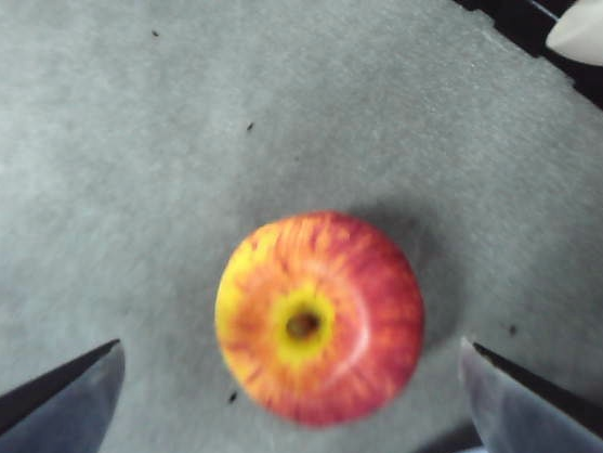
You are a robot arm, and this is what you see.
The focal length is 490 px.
The remaining forward travel before the fingers are even with the apple at (319, 314) is 1.4 cm.
Before approaching the apple at (319, 314), the arm must first move 0.6 cm right and 0.4 cm up.
